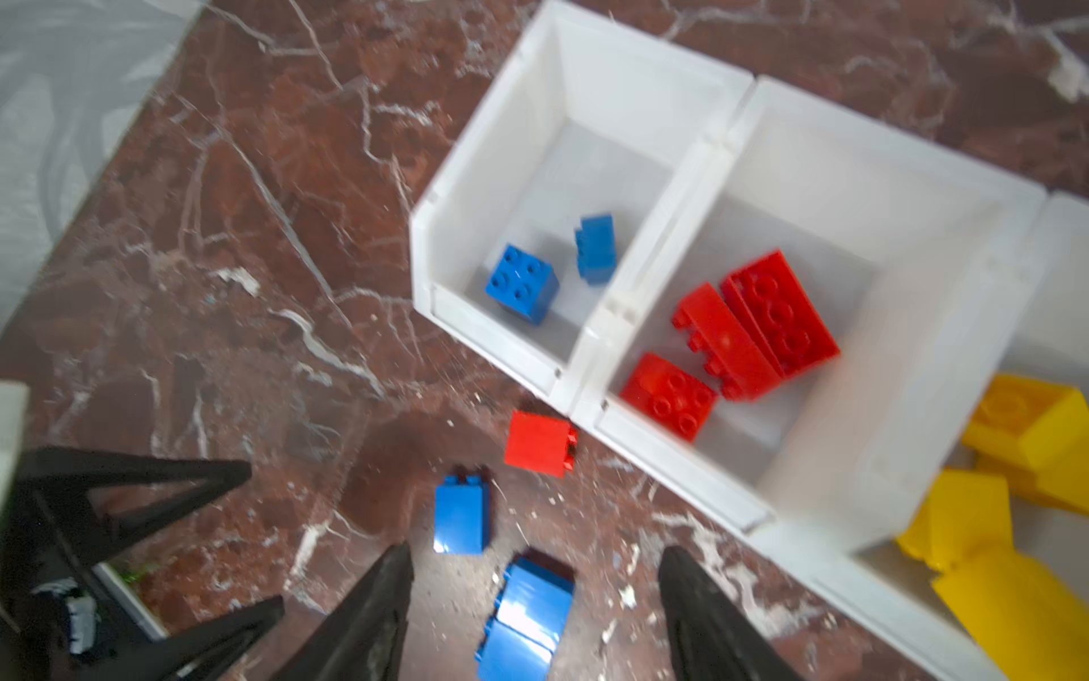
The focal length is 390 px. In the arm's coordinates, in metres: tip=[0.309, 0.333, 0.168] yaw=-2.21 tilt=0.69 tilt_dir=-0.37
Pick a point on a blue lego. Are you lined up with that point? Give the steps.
Blue lego: at (523, 285)
Spot straight below the gripper: (580, 474)
Gap right in the image ≈ -0.027 m
Gap up in the image ≈ 0.107 m
Image right, in the arm's axes = (cos(yaw), sin(yaw)) = (cos(-2.21), sin(-2.21)) = (-0.597, -0.803)
Image up, in the arm's axes = (-sin(yaw), cos(yaw)) = (0.803, -0.597)
Move = gap right × image right + gap up × image up = -0.027 × (-0.597, -0.803) + 0.107 × (0.803, -0.597) = (0.102, -0.042) m
Target = tip + move = (0.309, 0.333) + (0.102, -0.042) = (0.411, 0.291) m
Distance to move = √(0.102² + (-0.042)²) = 0.110 m
Lined up (within 0.02 m)? 0.110 ≥ 0.02, so no
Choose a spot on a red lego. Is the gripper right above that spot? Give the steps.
Red lego: at (659, 391)
Spot straight below the gripper: (580, 474)
Gap right in the image ≈ 0.050 m
Gap up in the image ≈ 0.047 m
Image right, in the arm's axes = (cos(yaw), sin(yaw)) = (cos(-2.21), sin(-2.21)) = (-0.597, -0.803)
Image up, in the arm's axes = (-sin(yaw), cos(yaw)) = (0.803, -0.597)
Move = gap right × image right + gap up × image up = 0.050 × (-0.597, -0.803) + 0.047 × (0.803, -0.597) = (0.008, -0.068) m
Target = tip + move = (0.309, 0.333) + (0.008, -0.068) = (0.317, 0.265) m
Distance to move = √(0.008² + (-0.068)²) = 0.068 m
Lined up (within 0.02 m)? 0.068 ≥ 0.02, so no
